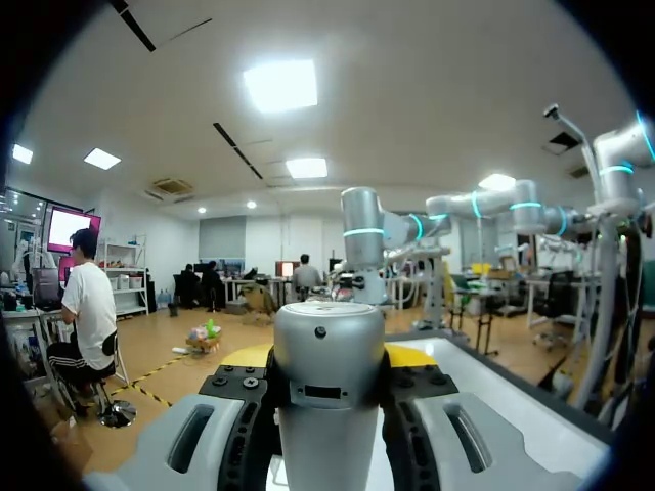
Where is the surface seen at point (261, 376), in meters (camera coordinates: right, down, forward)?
(-0.027, 0.047, 0.069)

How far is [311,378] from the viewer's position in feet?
0.24

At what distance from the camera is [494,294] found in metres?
1.72

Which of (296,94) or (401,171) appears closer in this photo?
(296,94)

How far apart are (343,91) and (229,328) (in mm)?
3704

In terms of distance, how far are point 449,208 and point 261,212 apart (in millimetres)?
4942

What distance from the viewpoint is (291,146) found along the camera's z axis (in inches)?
103.62

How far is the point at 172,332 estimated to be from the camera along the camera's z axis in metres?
2.54

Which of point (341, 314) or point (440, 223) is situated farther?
point (440, 223)

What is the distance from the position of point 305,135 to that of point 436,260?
2.14 m

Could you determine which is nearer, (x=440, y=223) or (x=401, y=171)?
(x=440, y=223)

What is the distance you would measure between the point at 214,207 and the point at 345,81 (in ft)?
13.75

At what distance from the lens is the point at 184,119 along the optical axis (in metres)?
1.60

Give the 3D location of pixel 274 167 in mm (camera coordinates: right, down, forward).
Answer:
(-924, -1367, 3176)

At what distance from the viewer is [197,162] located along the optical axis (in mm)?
2586

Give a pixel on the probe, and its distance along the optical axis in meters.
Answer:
(328, 380), 0.071 meters

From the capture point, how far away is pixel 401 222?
2.012 ft

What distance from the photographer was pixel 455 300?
3.59 meters
